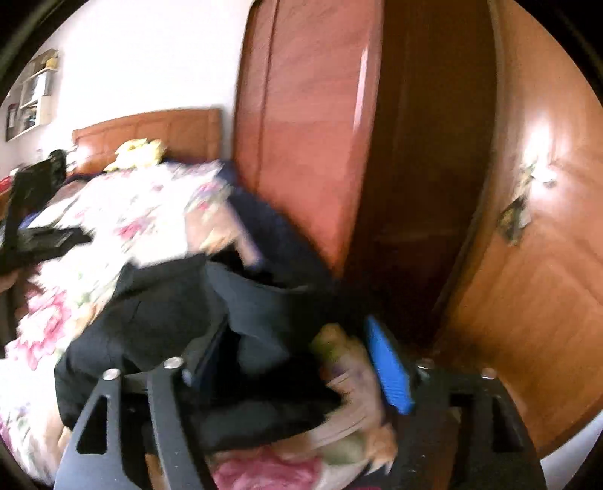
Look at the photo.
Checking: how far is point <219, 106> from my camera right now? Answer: 156.9 cm.
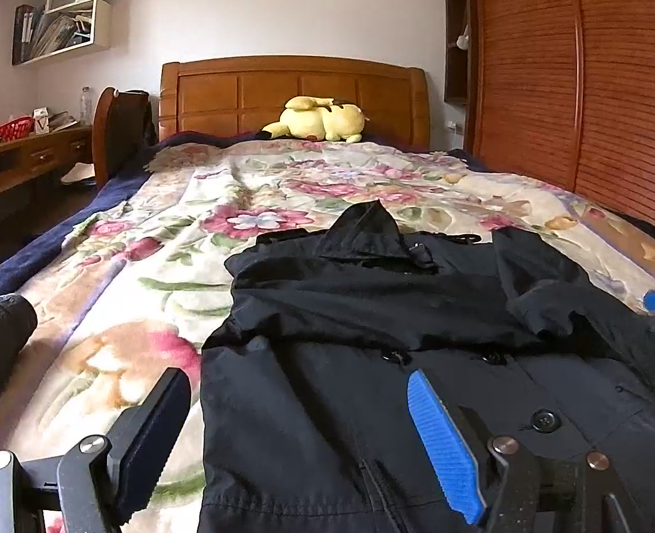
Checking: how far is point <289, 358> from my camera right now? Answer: 27.4 cm.
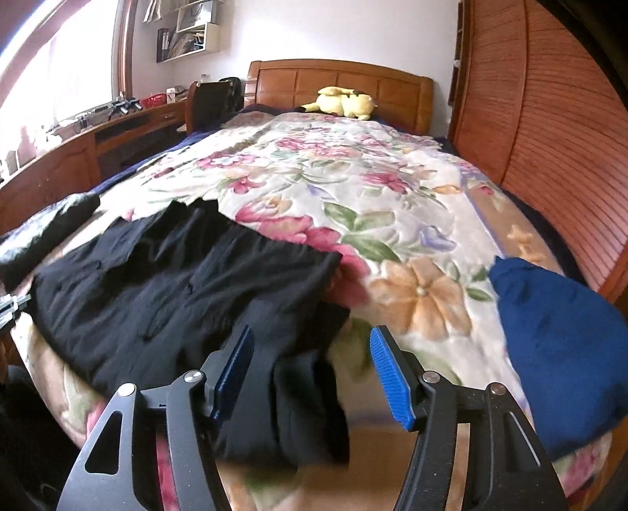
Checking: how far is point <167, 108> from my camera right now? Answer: 122.0 cm.
